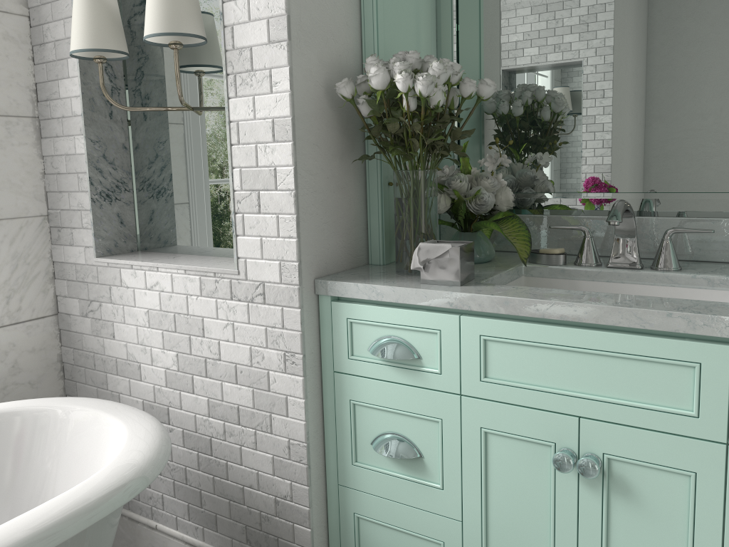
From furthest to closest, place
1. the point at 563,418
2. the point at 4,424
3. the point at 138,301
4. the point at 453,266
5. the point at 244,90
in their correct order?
the point at 138,301
the point at 4,424
the point at 244,90
the point at 453,266
the point at 563,418

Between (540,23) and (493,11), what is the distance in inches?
6.9

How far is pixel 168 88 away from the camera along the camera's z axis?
7.30 ft

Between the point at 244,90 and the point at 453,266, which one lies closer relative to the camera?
the point at 453,266

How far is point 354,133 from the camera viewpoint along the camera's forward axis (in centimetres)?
198

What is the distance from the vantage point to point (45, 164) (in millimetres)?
2373

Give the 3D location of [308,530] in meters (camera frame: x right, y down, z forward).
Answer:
(-0.17, 0.84, 1.88)

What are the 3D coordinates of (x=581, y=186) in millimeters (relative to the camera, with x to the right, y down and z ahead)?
(724, -202, 2099)

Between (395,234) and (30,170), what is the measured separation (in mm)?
1435

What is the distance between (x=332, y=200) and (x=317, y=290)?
0.91ft

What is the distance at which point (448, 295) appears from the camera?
1.61 metres

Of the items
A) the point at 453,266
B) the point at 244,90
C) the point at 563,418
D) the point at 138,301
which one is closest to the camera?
the point at 563,418

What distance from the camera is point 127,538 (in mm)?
2404

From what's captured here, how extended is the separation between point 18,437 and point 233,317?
750 millimetres

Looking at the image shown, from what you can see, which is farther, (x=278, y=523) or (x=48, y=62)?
(x=48, y=62)

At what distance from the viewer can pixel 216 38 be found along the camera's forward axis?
2072 mm

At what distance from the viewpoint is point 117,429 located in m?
1.80

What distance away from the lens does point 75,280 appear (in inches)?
93.3

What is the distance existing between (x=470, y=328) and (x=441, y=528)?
57 centimetres

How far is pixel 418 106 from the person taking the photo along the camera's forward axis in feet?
5.95

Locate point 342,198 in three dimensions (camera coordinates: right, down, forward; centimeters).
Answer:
(-7, -15, 194)

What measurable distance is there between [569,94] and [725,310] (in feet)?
3.25

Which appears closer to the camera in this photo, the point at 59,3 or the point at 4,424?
the point at 4,424
